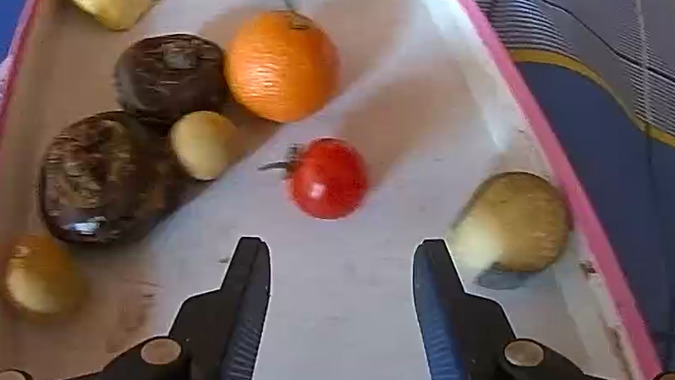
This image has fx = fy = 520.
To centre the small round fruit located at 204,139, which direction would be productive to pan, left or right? left
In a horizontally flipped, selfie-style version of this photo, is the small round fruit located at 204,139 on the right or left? right
